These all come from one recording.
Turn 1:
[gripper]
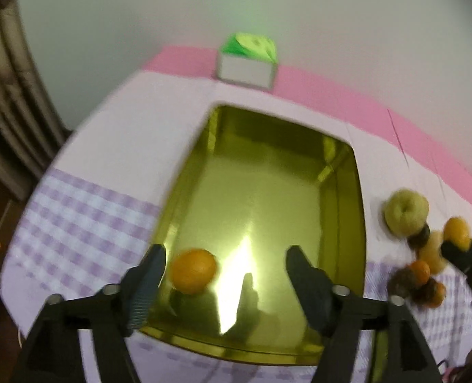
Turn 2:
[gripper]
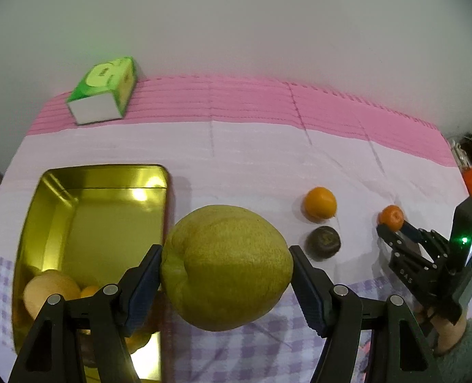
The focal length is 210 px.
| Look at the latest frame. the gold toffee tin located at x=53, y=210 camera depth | 194mm |
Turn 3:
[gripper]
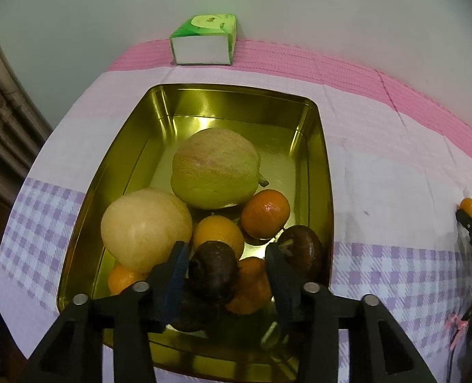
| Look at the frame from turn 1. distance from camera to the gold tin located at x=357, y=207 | 186mm |
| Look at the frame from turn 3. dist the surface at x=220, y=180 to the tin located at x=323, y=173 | 80mm |
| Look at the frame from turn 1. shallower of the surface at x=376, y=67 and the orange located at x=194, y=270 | the orange located at x=194, y=270 |
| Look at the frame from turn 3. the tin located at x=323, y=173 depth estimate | 151mm |
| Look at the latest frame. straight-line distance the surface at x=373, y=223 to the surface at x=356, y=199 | 31mm |
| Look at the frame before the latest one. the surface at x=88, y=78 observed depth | 256mm |
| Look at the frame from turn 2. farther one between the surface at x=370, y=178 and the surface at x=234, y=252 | the surface at x=370, y=178 |
